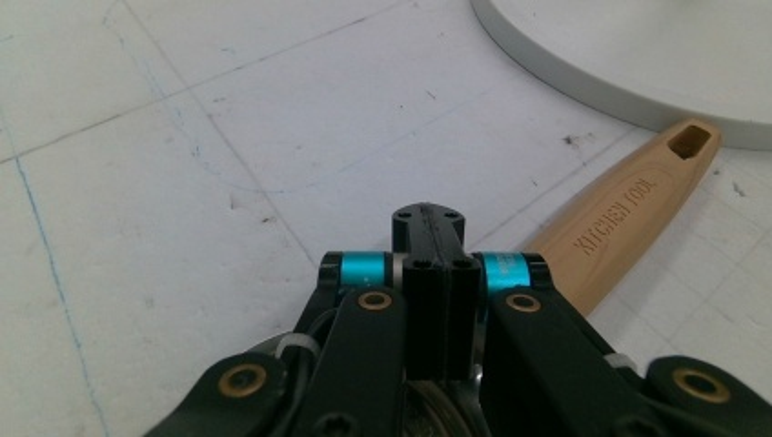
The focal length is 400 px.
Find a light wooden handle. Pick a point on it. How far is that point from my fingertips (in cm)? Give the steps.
Where the fingertips would meet: at (419, 244), depth ≈ 11.4 cm
Light wooden handle: at (594, 241), depth ≈ 10.6 cm
Forward = object depth - fingertip depth = 10.6 - 11.4 = -0.8 cm
Right of the fingertips ≈ 4.7 cm
Down from the fingertips ≈ -0.1 cm
Distance = √(forward² + right² + down²) = √((-0.8)² + 4.7² + (-0.1)²) = 4.8 cm
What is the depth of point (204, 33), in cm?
19.1
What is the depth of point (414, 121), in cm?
15.8
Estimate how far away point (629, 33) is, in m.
0.176
